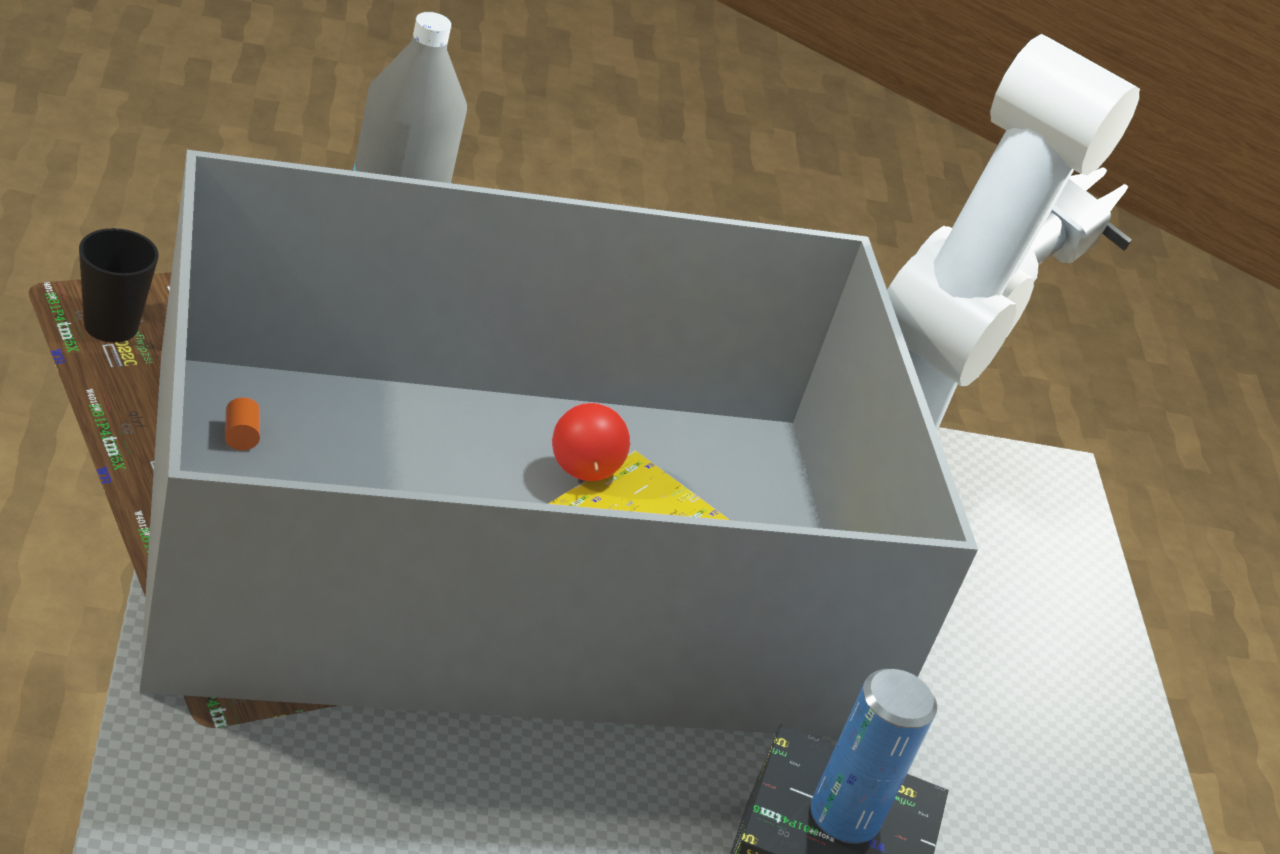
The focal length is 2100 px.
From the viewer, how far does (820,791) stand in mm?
1499

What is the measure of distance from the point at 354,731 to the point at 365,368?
1.371 ft

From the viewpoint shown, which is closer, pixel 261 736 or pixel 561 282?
pixel 261 736

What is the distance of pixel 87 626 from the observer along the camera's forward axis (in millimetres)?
2851

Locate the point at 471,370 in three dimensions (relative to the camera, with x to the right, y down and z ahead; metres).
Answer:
(-0.154, -0.052, 1.919)

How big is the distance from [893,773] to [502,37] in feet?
10.111

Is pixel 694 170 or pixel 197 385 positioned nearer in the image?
pixel 197 385

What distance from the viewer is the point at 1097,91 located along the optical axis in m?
1.751

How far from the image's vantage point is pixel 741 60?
4.489 m

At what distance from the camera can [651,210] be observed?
1.833m

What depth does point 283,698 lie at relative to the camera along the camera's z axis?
5.244ft

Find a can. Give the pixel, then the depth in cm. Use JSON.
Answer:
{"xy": [873, 755], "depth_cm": 144.3}

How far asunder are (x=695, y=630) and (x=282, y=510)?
1.105ft

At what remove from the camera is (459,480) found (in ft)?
6.021

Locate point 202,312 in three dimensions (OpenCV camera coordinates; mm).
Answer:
(-382, -100, 1837)

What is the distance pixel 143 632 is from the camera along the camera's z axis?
63.51 inches

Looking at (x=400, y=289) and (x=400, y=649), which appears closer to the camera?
(x=400, y=649)

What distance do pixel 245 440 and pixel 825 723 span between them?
0.544 metres
